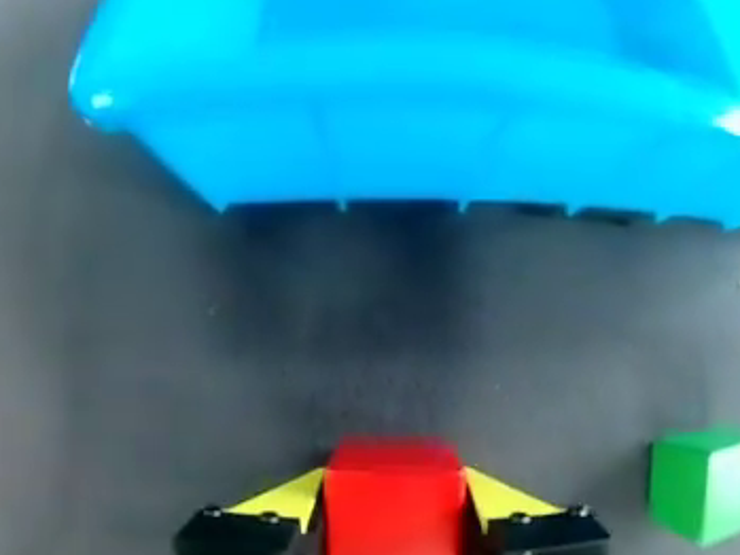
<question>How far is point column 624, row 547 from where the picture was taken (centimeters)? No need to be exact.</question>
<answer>11 cm.</answer>
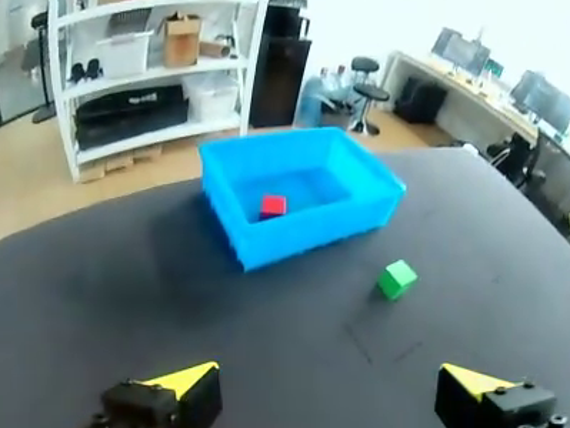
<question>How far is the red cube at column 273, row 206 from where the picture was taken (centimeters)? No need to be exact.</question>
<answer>36 cm.</answer>
